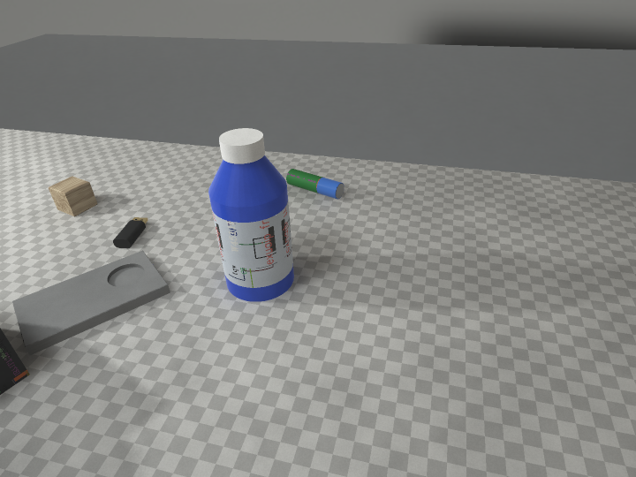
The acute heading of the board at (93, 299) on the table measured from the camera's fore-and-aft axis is 54 deg.
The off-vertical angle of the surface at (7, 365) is 0 deg.
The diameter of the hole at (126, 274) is 1 inch.
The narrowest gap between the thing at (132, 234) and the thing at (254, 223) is 4 inches.
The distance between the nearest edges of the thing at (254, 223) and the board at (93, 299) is 2 inches.
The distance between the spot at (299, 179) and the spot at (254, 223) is 7 inches.
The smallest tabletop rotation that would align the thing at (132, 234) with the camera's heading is 8 deg.
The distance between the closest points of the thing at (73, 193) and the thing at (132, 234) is 3 inches.
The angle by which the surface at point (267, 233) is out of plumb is 0 deg.
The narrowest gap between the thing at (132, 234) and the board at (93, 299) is 1 inch.
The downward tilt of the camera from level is 36 deg.
